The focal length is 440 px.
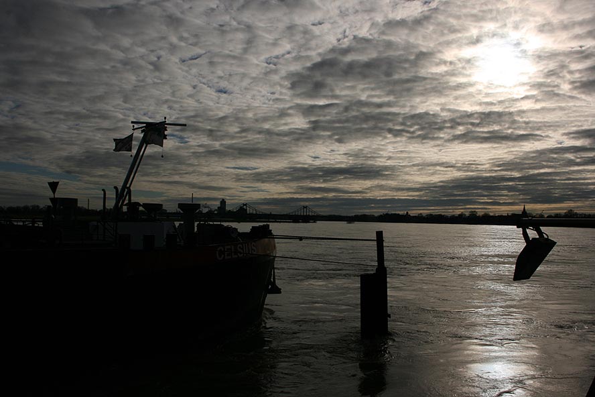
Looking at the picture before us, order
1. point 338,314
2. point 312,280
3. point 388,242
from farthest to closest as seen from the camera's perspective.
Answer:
point 388,242 > point 312,280 > point 338,314

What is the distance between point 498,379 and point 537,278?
2263cm

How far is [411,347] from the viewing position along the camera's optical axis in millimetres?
13586

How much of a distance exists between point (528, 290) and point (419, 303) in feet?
28.3

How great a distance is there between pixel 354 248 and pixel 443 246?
1937cm

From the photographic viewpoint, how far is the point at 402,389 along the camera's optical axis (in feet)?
34.1

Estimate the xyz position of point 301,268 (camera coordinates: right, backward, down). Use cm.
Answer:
(33, -3406, 536)

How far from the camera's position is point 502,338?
576 inches

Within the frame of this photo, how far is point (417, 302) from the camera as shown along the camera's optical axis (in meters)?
21.1

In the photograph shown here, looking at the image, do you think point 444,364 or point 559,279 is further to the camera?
point 559,279

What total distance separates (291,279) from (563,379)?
18.6 m

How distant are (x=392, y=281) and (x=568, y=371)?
16450mm

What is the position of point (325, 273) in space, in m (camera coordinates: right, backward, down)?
(1.93, -30.91, 5.24)

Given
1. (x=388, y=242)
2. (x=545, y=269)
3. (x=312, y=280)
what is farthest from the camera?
(x=388, y=242)

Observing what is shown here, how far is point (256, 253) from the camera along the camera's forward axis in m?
15.8

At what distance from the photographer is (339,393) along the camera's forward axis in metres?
10.1

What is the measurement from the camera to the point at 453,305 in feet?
67.1

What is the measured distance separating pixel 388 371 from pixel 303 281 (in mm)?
16054

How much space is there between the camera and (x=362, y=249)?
178 ft

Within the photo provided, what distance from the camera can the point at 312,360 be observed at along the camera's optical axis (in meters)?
12.5

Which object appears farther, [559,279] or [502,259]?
[502,259]

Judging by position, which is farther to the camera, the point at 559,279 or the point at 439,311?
the point at 559,279

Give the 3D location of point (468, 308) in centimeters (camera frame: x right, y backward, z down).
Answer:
(758, -1970, 488)
